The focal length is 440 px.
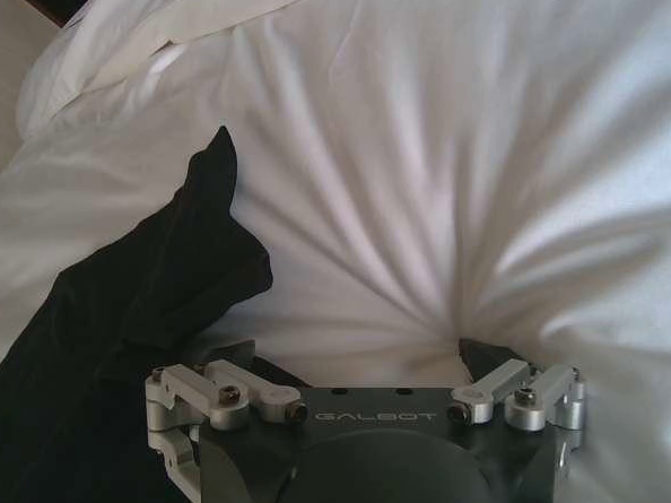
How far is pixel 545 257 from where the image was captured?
0.179m

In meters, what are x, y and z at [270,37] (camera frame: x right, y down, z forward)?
(-0.052, -0.173, 0.356)

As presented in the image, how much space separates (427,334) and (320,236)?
73 mm

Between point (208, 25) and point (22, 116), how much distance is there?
113.7 centimetres

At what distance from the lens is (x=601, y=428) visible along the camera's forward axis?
155 mm

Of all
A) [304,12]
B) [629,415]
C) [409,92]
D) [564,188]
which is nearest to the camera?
[629,415]

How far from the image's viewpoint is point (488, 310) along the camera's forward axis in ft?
0.611

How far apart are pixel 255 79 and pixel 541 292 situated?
25.8 cm

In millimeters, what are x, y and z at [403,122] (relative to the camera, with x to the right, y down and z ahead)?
(36, -68, 231)

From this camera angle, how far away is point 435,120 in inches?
8.73

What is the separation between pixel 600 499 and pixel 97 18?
79.0 cm

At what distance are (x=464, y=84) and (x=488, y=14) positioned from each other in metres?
0.043

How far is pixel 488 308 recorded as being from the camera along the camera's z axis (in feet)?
0.610

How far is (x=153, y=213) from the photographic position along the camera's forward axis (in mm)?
344

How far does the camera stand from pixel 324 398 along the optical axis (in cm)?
13.2

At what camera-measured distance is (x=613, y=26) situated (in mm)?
193

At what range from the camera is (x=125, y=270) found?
0.331m

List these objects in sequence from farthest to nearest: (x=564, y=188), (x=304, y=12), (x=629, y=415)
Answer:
1. (x=304, y=12)
2. (x=564, y=188)
3. (x=629, y=415)

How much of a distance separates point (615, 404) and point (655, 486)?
2.6 centimetres

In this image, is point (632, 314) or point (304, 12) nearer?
point (632, 314)

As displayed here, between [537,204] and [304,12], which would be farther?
[304,12]

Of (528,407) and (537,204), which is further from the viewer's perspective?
(537,204)

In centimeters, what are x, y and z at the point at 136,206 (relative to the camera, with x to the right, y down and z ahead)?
(-16.6, -3.8, 36.9)
